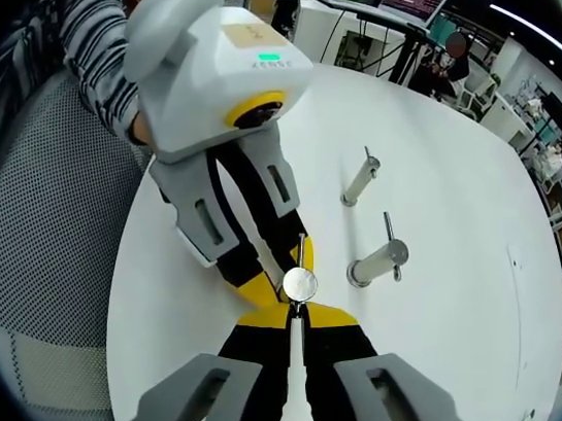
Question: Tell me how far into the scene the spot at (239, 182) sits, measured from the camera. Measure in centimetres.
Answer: 14.9 cm

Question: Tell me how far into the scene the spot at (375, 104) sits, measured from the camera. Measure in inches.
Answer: 13.8 in

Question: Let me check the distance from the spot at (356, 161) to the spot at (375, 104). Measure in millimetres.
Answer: 185 mm

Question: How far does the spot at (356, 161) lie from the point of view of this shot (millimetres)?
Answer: 262 mm

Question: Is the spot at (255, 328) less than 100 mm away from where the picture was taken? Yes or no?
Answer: yes

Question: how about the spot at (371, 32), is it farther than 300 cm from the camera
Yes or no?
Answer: no

